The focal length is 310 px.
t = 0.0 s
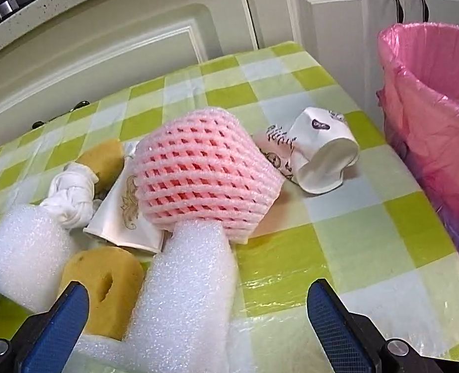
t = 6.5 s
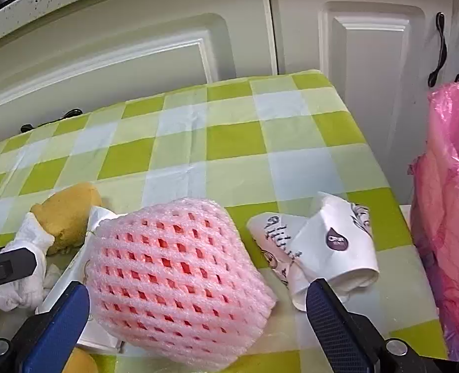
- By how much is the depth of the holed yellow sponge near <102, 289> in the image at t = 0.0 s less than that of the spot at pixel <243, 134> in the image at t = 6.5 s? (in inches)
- 5.2 inches
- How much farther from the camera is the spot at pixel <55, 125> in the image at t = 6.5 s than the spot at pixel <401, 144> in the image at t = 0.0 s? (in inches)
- 6.7 inches
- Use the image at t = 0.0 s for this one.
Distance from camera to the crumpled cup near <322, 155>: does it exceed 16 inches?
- no
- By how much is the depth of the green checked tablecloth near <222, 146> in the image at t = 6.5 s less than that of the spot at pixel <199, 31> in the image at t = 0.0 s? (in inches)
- 5.6 inches
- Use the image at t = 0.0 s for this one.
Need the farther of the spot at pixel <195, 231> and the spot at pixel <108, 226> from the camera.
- the spot at pixel <108, 226>
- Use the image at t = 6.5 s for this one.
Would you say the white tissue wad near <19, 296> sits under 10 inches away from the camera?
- yes
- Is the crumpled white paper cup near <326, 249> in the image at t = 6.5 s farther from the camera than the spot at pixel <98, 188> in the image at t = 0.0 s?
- no
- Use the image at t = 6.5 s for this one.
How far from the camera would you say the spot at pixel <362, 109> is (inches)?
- 17.7 inches
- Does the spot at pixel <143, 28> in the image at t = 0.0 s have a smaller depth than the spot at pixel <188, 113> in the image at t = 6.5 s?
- no
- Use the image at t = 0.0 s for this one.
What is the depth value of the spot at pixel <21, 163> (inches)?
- 15.2 inches
